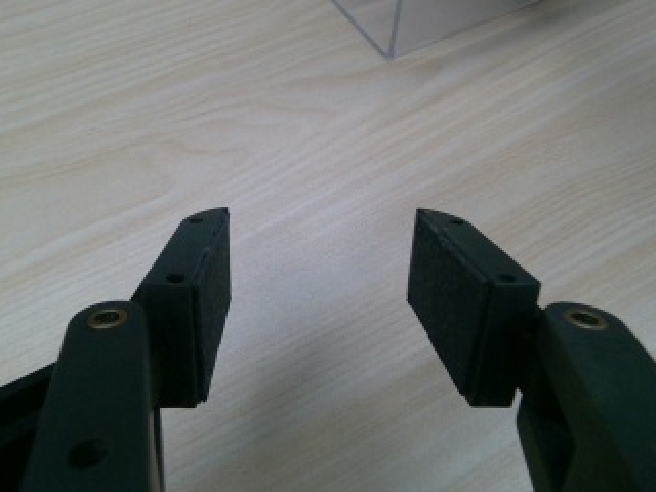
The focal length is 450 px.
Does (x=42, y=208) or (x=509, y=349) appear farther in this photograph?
(x=42, y=208)

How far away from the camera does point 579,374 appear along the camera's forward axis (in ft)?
0.201

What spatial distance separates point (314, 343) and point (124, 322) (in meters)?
0.073

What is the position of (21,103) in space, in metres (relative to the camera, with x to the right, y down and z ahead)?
(-0.131, -0.061, 0.178)

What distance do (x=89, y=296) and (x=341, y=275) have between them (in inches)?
3.25

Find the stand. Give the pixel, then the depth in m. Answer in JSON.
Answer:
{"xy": [413, 25], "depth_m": 0.182}

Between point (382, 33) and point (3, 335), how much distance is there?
0.190 m

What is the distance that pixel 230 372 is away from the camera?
5.07 inches

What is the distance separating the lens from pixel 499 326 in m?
0.078

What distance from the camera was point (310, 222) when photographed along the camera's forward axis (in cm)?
15.5

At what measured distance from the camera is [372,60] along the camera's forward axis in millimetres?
195

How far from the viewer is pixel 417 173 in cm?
16.7

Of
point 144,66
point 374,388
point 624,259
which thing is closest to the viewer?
point 374,388

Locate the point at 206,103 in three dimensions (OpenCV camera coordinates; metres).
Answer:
(-0.051, -0.059, 0.180)

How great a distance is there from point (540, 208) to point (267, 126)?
105 millimetres

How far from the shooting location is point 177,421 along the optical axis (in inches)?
4.79

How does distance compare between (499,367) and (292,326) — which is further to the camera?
(292,326)

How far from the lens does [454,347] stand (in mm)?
87
